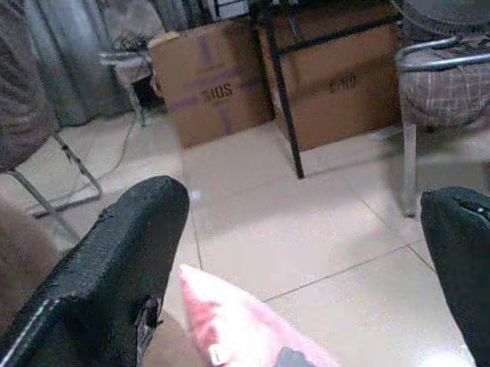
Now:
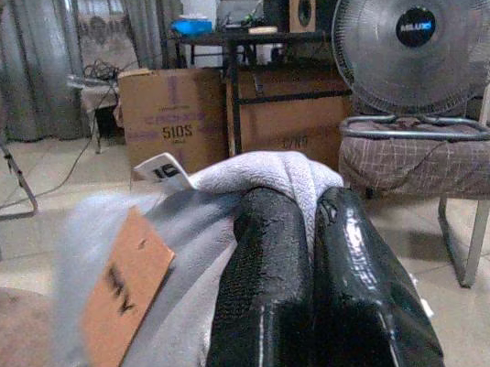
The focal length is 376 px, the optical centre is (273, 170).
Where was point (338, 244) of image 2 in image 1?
on the gripper
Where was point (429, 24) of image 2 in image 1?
out of view
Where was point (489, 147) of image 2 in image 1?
out of view
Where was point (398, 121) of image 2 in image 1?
[462, 42]
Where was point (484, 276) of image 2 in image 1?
out of view
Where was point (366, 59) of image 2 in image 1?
out of view
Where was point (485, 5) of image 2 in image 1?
out of view
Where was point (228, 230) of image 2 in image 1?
out of view
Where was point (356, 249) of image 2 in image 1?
on the gripper
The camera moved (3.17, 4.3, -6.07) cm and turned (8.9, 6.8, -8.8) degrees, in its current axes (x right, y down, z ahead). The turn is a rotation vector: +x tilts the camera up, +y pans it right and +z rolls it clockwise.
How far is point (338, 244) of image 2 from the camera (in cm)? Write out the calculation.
Same point in image 1: it moves with the camera, so can't triangulate
Depth ≈ 6.9 cm
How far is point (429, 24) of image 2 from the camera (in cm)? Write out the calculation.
Same point in image 1: out of view, so can't triangulate
Depth ≈ 90.9 cm
